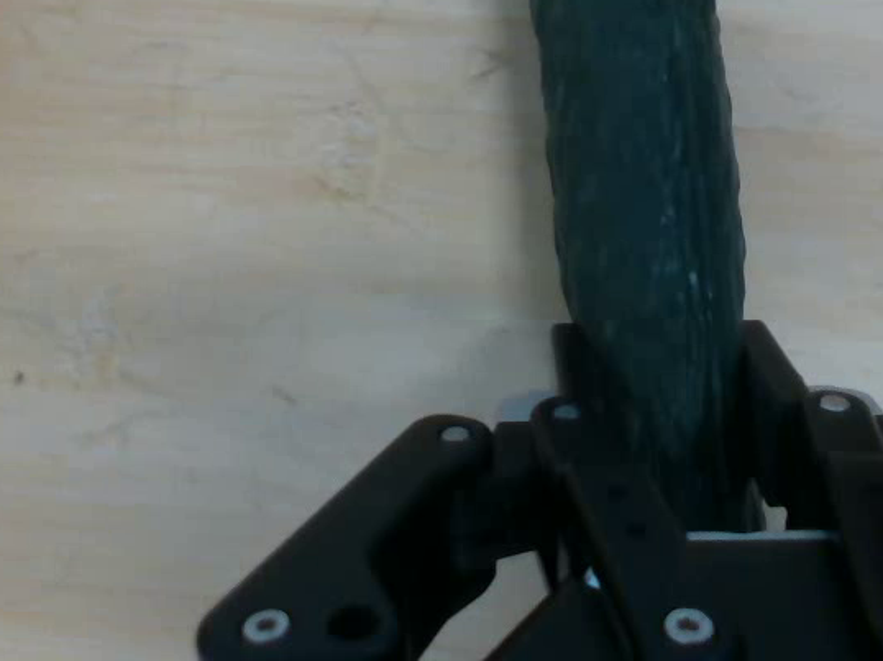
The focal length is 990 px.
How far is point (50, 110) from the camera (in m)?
0.240
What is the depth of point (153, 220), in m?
0.232
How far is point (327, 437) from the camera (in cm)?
21.8
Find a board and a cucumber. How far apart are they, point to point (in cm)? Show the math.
Board: at (224, 200), depth ≈ 23.3 cm
Cucumber: at (642, 151), depth ≈ 17.8 cm
Gap in the image plane ≈ 9.0 cm
Depth gap = 23.3 - 17.8 = 5.5 cm
Distance = √(gap in the image plane² + depth gap²) = √(9.0² + 5.5²) = 10.5 cm
